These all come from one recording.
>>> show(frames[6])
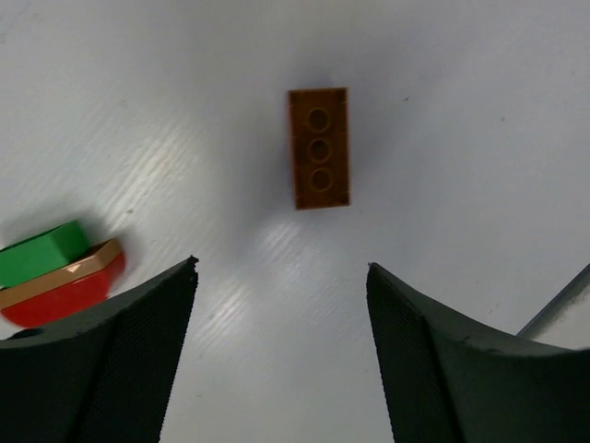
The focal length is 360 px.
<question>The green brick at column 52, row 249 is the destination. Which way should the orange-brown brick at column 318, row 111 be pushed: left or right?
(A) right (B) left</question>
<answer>(B)</answer>
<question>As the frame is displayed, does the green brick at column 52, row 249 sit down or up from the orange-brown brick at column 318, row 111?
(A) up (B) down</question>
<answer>(B)</answer>
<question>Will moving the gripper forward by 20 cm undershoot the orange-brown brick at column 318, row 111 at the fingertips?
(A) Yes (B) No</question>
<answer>(B)</answer>
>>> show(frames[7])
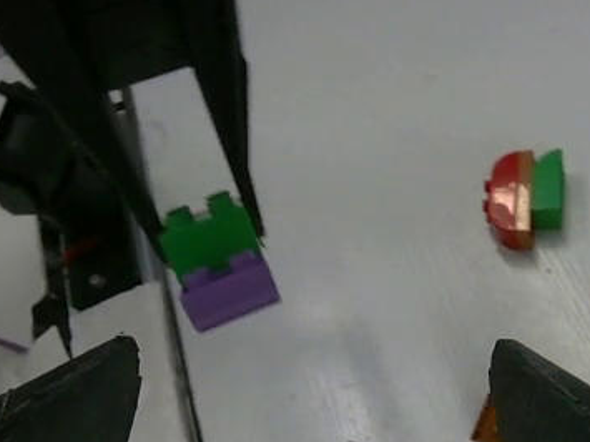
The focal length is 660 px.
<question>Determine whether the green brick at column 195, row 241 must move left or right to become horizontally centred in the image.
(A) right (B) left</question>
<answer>(A)</answer>
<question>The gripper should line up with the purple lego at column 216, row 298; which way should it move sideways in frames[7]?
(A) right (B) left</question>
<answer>(B)</answer>
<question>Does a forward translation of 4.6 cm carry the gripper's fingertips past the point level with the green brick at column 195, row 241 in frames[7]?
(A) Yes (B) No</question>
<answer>(B)</answer>
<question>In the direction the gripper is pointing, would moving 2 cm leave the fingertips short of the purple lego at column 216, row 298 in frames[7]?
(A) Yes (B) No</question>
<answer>(A)</answer>
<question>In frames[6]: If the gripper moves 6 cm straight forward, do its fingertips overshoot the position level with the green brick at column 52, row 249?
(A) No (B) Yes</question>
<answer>(B)</answer>
